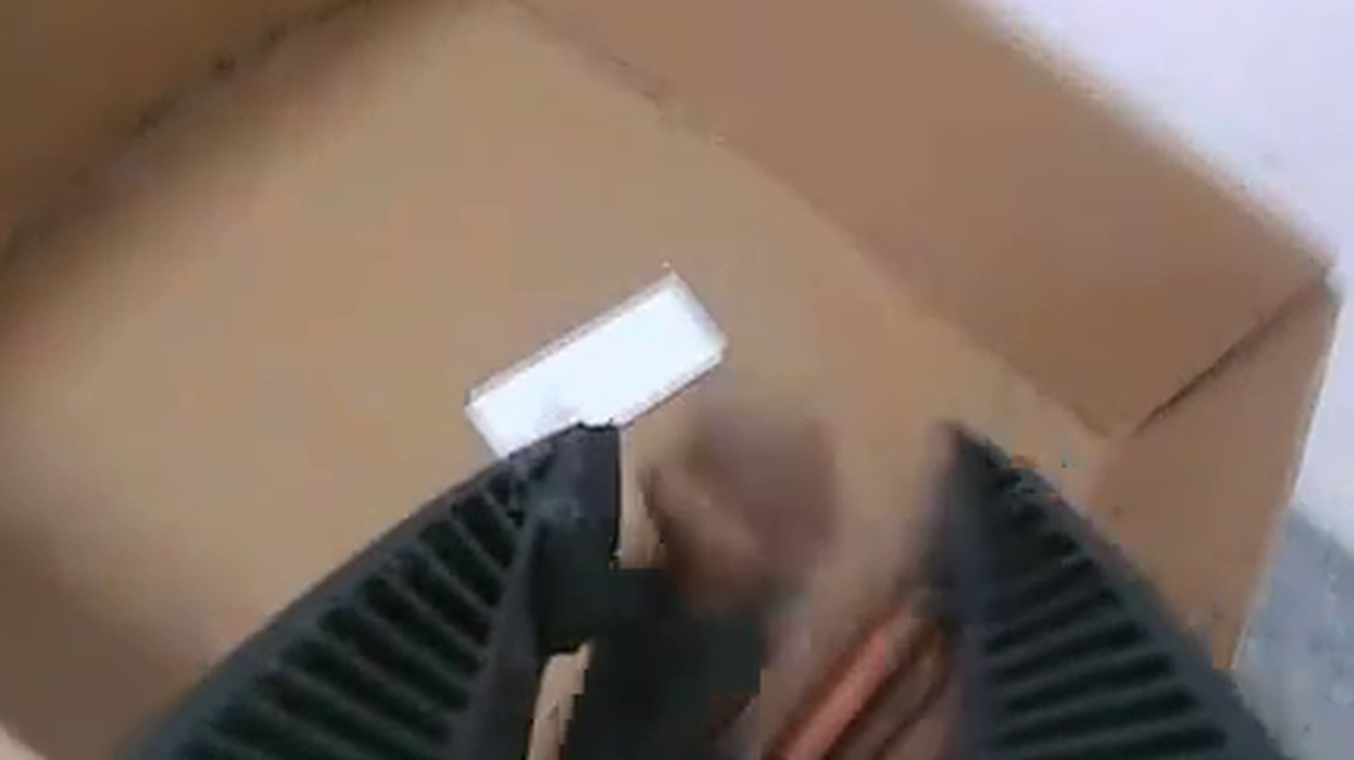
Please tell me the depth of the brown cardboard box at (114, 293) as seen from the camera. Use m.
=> Maybe 0.234 m.
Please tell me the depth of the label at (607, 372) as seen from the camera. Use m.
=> Maybe 0.260 m.
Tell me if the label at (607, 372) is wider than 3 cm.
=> No
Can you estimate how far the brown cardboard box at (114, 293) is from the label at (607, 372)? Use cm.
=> Approximately 8.4 cm.
